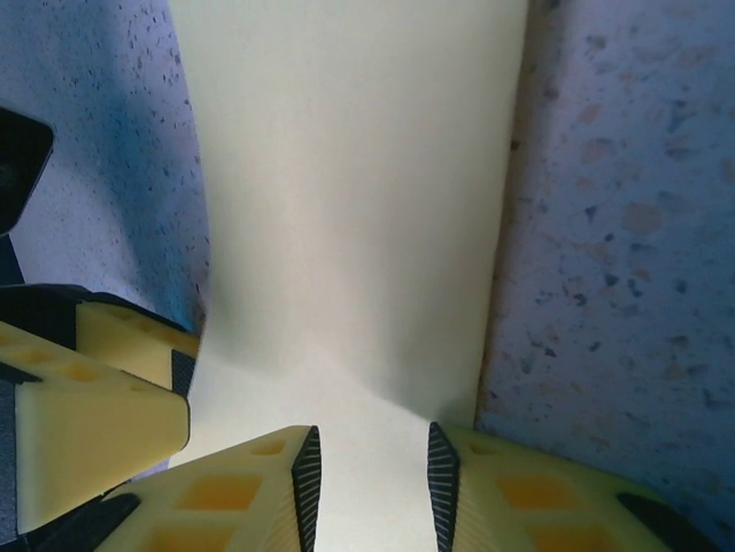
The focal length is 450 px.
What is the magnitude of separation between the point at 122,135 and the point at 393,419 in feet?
0.512

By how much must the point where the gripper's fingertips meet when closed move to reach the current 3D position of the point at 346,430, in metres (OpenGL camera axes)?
(-0.007, -0.004, -0.024)

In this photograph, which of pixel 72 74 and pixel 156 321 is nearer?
pixel 156 321

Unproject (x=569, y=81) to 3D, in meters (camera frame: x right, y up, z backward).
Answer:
(0.026, 0.026, -0.057)

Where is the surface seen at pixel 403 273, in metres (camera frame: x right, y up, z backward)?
(0.007, 0.001, -0.087)

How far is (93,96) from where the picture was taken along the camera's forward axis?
188 millimetres

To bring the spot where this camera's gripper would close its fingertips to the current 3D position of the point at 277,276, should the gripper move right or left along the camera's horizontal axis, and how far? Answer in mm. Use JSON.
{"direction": "left", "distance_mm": 26}

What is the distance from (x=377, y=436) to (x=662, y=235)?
0.076m

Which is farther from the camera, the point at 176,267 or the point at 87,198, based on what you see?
the point at 87,198

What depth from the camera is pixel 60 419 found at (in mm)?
103

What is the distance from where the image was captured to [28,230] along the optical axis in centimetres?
43.5

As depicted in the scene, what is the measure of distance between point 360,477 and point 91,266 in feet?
0.799

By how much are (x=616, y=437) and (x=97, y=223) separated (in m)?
0.260

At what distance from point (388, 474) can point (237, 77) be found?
103mm

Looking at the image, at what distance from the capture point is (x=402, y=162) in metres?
0.079

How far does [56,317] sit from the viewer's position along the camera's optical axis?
15.9cm

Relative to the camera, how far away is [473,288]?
0.252 feet

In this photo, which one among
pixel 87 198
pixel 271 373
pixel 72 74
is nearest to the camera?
pixel 271 373

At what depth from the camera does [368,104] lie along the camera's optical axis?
8.1 centimetres

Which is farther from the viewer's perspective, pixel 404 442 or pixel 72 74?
pixel 72 74

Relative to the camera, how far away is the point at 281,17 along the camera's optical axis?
0.301ft

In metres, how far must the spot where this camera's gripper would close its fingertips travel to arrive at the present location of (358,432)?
0.020

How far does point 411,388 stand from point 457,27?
0.066 meters

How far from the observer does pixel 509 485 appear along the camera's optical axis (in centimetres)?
6.7

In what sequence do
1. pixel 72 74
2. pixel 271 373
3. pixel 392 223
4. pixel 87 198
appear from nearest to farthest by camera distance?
pixel 392 223, pixel 271 373, pixel 72 74, pixel 87 198

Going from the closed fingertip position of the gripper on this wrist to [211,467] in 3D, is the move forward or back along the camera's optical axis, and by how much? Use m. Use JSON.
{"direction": "back", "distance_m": 0.022}

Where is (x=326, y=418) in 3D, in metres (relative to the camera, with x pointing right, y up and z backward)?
(-0.011, -0.037, -0.121)
